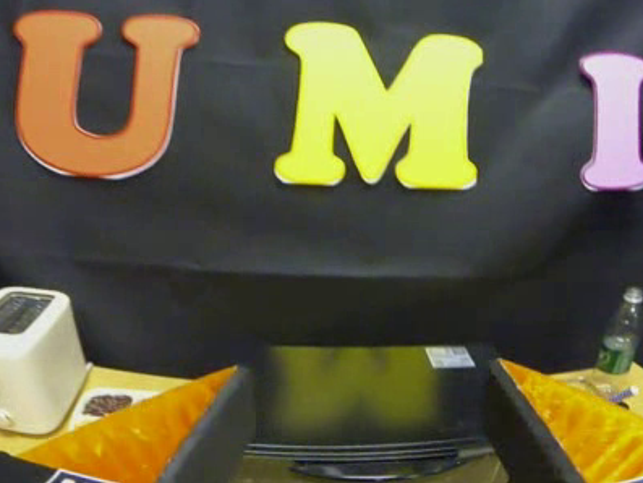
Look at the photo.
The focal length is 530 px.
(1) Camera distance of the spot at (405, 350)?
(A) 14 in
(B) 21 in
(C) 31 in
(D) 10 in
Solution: B
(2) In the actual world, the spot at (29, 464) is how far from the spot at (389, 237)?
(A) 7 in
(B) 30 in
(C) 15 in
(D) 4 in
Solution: B
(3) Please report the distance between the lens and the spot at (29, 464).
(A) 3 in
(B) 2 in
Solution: A
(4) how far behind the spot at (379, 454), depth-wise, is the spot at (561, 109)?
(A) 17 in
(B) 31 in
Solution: A
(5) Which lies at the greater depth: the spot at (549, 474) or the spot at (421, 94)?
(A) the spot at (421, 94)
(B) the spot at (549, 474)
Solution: A
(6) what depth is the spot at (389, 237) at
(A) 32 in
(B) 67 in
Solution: A
